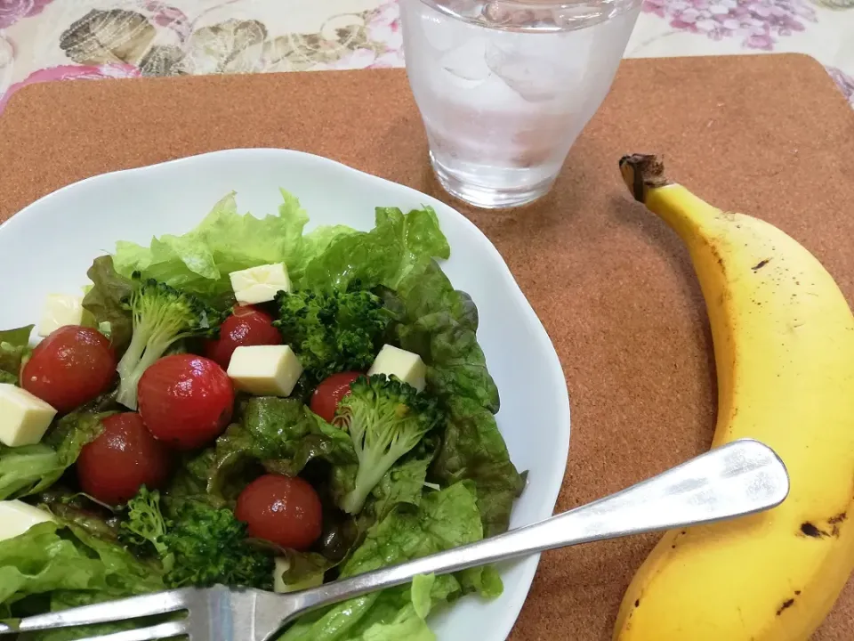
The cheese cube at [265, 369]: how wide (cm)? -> 1.4
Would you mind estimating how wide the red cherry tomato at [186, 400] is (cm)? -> 2.6
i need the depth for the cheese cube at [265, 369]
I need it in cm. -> 27.2
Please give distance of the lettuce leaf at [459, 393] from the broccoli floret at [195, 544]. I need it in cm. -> 8.3
